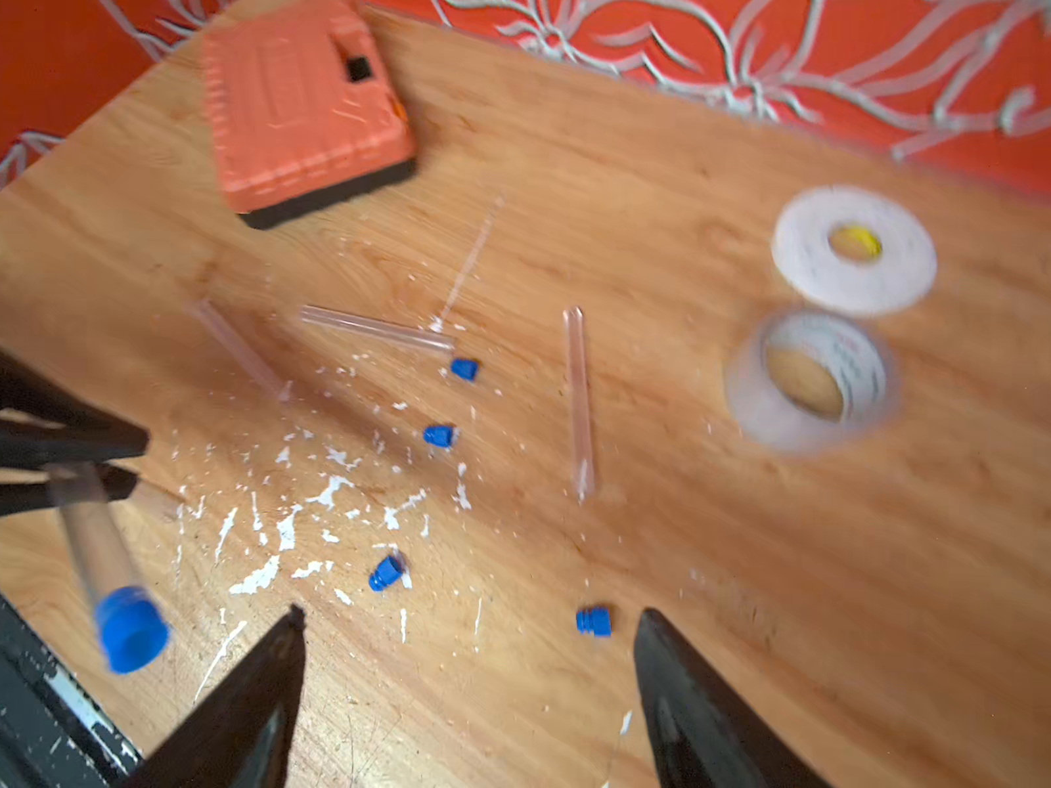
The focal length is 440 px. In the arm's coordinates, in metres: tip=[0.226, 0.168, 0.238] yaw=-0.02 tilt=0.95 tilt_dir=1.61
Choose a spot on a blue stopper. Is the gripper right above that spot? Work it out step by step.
Blue stopper: pixel (129, 622)
Spot straight below the gripper: (502, 632)
Error right in the picture ≈ -0.118 m
Error up in the picture ≈ 0.003 m
Picture right, in the arm's axes = (cos(yaw), sin(yaw)) = (cos(-0.02), sin(-0.02)) = (1.000, -0.020)
Picture up, in the arm's axes = (-sin(yaw), cos(yaw)) = (0.020, 1.000)
Move = error right × picture right + error up × picture up = -0.118 × (1.000, -0.020) + 0.003 × (0.020, 1.000) = (-0.118, 0.005) m
New position = tip + move = (0.226, 0.168) + (-0.118, 0.005) = (0.108, 0.173) m
Length of the move = √((-0.118)² + 0.005²) = 0.118 m
Lined up (within 0.02 m)? 0.118 ≥ 0.02, so no
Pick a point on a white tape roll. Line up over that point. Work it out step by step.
White tape roll: pixel (869, 288)
Spot straight below the gripper: (502, 632)
Error right in the picture ≈ 0.311 m
Error up in the picture ≈ 0.240 m
Picture right, in the arm's axes = (cos(yaw), sin(yaw)) = (cos(-0.02), sin(-0.02)) = (1.000, -0.020)
Picture up, in the arm's axes = (-sin(yaw), cos(yaw)) = (0.020, 1.000)
Move = error right × picture right + error up × picture up = 0.311 × (1.000, -0.020) + 0.240 × (0.020, 1.000) = (0.316, 0.234) m
New position = tip + move = (0.226, 0.168) + (0.316, 0.234) = (0.542, 0.402) m
Length of the move = √(0.316² + 0.234²) = 0.393 m
Lined up to begin with (within 0.02 m)? 0.393 ≥ 0.02, so no
